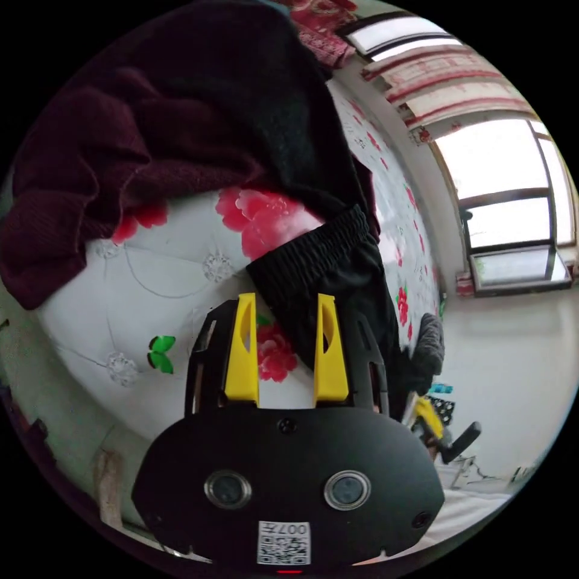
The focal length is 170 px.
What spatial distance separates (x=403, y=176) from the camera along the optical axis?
1124 millimetres

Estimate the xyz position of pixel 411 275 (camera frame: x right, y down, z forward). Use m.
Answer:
(0.618, -0.096, 0.747)

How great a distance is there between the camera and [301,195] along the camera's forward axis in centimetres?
27.7

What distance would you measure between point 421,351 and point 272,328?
880 mm

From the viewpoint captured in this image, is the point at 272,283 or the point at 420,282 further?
the point at 420,282

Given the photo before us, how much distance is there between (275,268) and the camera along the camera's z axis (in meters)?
0.21

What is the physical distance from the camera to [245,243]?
22.2cm

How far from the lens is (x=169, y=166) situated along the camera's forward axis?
113 mm

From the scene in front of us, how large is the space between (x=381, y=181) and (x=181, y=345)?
966 mm

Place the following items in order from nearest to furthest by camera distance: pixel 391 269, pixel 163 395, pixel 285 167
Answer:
pixel 163 395 → pixel 285 167 → pixel 391 269

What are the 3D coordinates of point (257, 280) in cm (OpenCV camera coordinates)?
(-4.5, -1.8, 21.6)

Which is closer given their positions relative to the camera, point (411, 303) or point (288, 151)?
point (288, 151)

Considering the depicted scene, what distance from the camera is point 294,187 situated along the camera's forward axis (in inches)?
10.05

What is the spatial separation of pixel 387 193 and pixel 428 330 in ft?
2.56

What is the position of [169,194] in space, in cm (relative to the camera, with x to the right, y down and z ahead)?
(-13.5, -10.9, 13.5)

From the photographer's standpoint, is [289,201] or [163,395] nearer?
[163,395]

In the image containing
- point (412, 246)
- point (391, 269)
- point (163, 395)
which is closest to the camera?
point (163, 395)

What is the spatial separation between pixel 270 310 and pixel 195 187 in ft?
0.61

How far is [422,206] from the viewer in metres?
1.30

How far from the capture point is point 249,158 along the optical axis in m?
0.16

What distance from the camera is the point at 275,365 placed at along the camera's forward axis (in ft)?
0.79

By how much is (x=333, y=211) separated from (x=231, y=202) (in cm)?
19.4

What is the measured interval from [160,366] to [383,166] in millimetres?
1226
